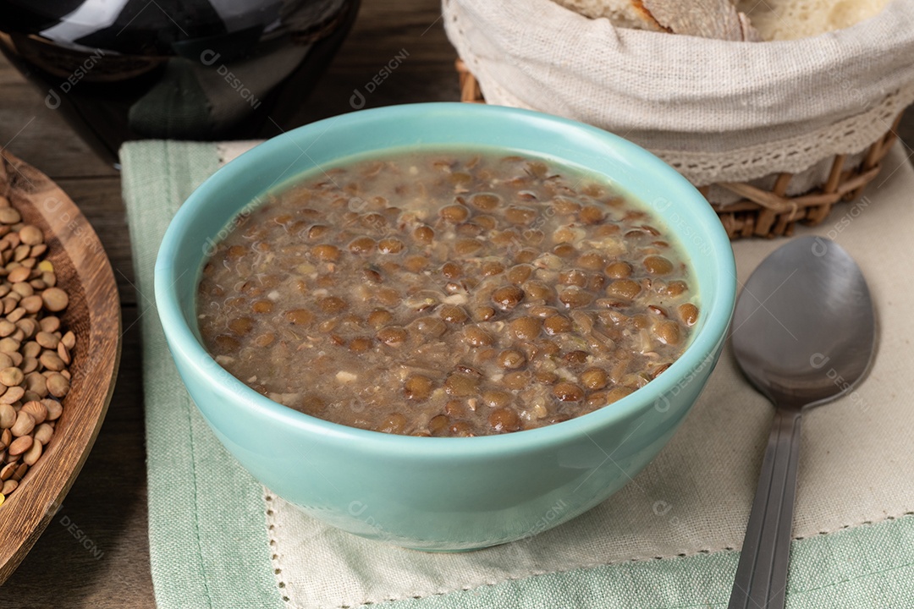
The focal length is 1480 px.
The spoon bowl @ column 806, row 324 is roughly 1.7 in across.
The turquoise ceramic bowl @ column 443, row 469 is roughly 5.2 in across.
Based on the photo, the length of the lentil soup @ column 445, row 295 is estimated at 5.1 in.
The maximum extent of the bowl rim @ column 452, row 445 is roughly 5.6 in.
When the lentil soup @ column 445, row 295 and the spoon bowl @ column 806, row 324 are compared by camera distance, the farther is the spoon bowl.
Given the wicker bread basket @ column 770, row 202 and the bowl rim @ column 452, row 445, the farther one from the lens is the wicker bread basket.
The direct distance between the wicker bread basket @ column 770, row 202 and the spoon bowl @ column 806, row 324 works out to 2.0 in.
